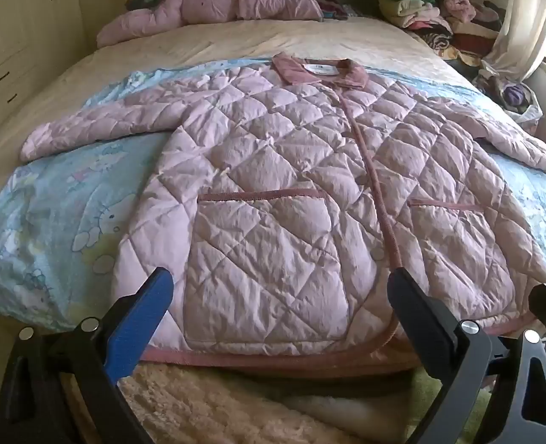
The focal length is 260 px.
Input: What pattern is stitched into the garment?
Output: Diamond quilting
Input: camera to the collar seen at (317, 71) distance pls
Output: About 0.559 m.
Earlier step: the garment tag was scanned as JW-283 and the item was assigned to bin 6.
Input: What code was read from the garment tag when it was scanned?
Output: The garment tag was scanned as JW-283.
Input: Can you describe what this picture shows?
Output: A pale pink quilted jacket lies spread out on a bed over a light blue patterned cloth, with black gripper fingers in the foreground and piles of clothes or fabric at the back.
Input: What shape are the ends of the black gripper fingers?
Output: The ends of the gripper fingers are rounded.
